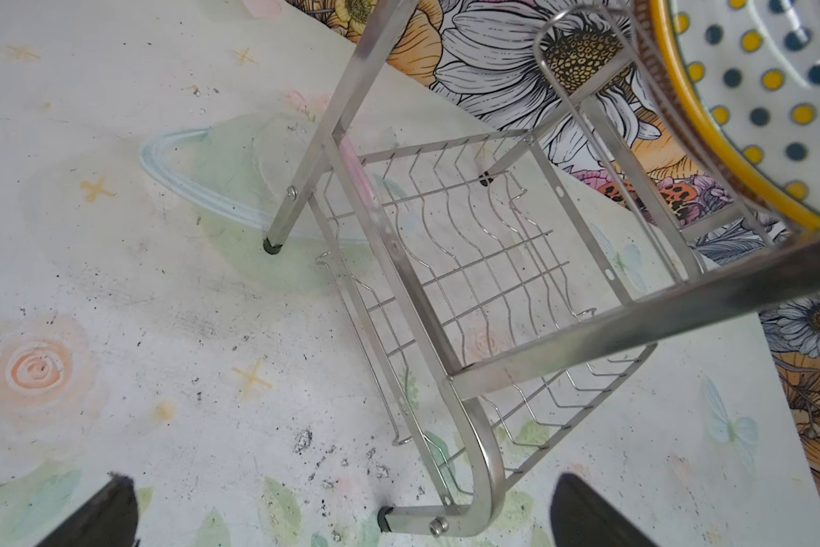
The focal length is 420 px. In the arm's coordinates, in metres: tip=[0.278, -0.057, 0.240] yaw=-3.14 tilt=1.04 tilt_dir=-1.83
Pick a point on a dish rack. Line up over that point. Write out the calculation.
Dish rack: pixel (476, 290)
Going straight down, the gripper lands at: (200, 516)
Offset right in the image: about 0.260 m
Offset up in the image: about 0.201 m
Image right, in the arm's axes = (cos(yaw), sin(yaw)) = (cos(-3.14), sin(-3.14)) = (-1.000, -0.002)
Image up, in the arm's axes = (-sin(yaw), cos(yaw)) = (0.002, -1.000)
Move = offset right * image right + offset up * image up = 0.260 * (-1.000, -0.002) + 0.201 * (0.002, -1.000) = (-0.260, -0.202) m
New position = tip + move = (0.278, -0.057) + (-0.260, -0.202) = (0.018, -0.259) m
Length of the move = sqrt((-0.260)^2 + (-0.202)^2) = 0.329 m
Lined up to begin with (within 0.02 m)? 0.329 >= 0.02, so no
